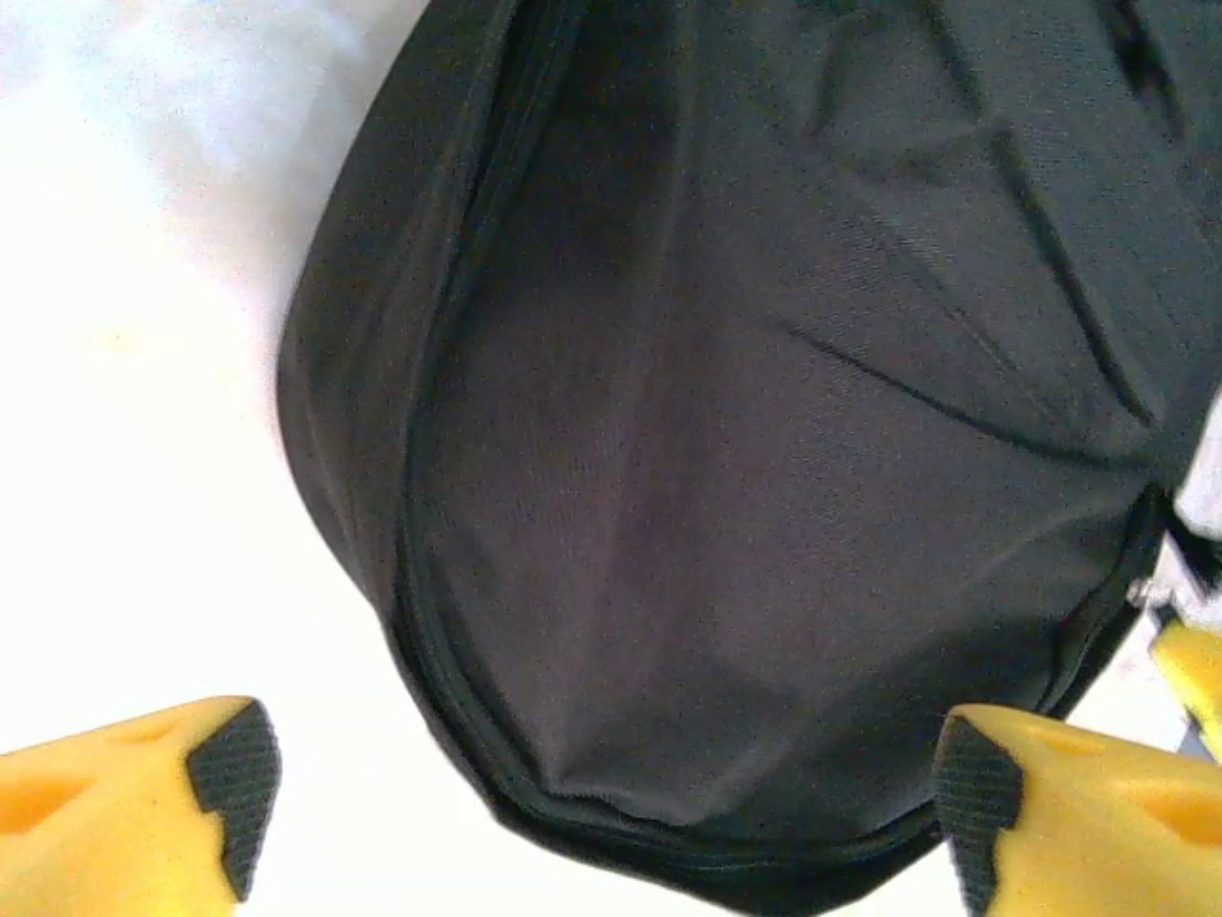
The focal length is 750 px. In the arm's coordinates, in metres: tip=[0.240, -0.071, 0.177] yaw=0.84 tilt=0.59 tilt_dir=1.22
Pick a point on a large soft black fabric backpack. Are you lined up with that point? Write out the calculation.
Large soft black fabric backpack: pixel (753, 354)
Where the gripper would land: (329, 472)
Error right in the picture ~ 0.159 m
Error up in the picture ~ 0.027 m
Picture right, in the arm's axes = (cos(yaw), sin(yaw)) = (cos(0.84), sin(0.84)) = (0.667, 0.745)
Picture up, in the arm's axes = (-sin(yaw), cos(yaw)) = (-0.745, 0.667)
Move = error right * picture right + error up * picture up = 0.159 * (0.667, 0.745) + 0.027 * (-0.745, 0.667) = (0.086, 0.136) m
Target = tip + move = (0.240, -0.071) + (0.086, 0.136) = (0.326, 0.065) m
Length of the move = sqrt(0.086**2 + 0.136**2) = 0.161 m
Lined up (within 0.02 m)? 0.161 >= 0.02, so no
